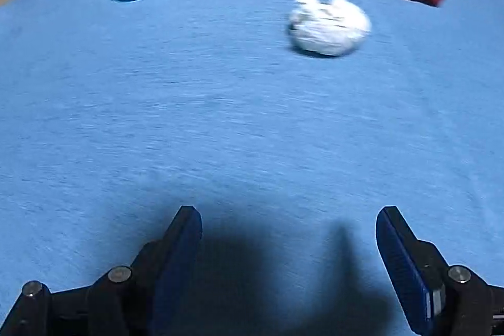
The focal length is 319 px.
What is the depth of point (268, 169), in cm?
16.7
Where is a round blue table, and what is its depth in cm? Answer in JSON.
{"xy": [235, 136], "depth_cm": 17.8}
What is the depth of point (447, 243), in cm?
14.9
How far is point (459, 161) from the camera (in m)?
0.185
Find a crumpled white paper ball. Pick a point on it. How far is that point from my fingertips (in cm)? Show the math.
Where the fingertips would meet: pixel (286, 212), depth ≈ 13.1 cm
Crumpled white paper ball: pixel (329, 27), depth ≈ 20.1 cm
Forward = object depth - fingertip depth = 20.1 - 13.1 = 7.0 cm
Right of the fingertips ≈ 2.8 cm
Down from the fingertips ≈ -10.2 cm
Straight-line distance = √(forward² + right² + down²) = √(7.0² + 2.8² + (-10.2)²) = 12.7 cm
